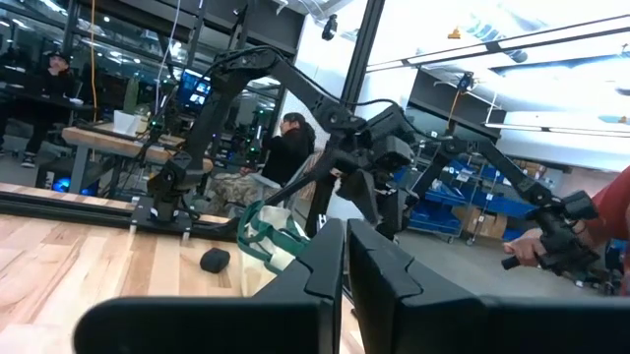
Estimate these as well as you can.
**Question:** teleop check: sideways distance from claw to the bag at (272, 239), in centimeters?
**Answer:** left 7.6 cm

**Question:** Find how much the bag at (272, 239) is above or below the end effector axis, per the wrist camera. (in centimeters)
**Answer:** down 18.2 cm

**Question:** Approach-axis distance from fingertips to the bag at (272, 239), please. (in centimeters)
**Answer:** 30.6 cm

